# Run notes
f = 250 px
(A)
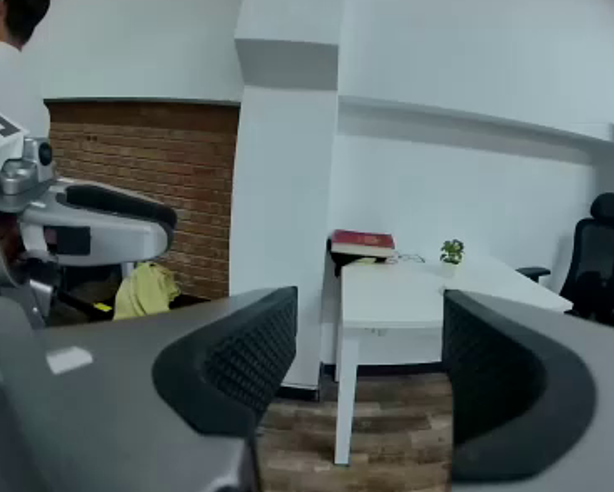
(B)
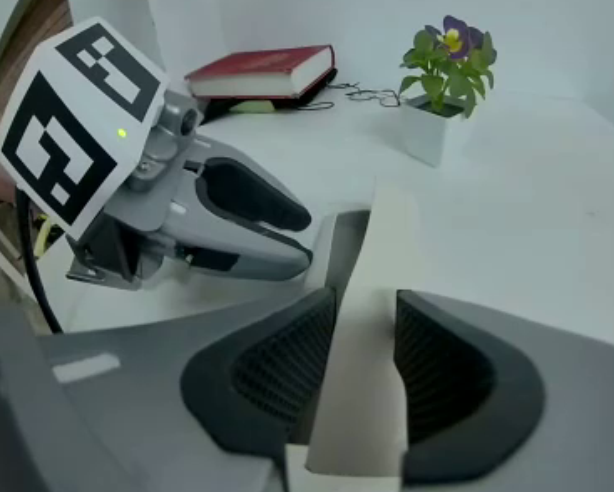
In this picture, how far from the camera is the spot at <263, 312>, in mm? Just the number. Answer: 96
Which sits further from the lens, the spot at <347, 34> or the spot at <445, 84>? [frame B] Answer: spot at <347, 34>
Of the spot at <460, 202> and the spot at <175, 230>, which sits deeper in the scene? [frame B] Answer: spot at <460, 202>
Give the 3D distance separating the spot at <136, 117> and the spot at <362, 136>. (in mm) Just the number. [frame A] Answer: 1279
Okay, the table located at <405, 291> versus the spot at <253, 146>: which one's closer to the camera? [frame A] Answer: table located at <405, 291>
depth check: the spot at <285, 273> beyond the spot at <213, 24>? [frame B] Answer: no
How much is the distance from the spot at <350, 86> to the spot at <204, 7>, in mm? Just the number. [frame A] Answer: 864
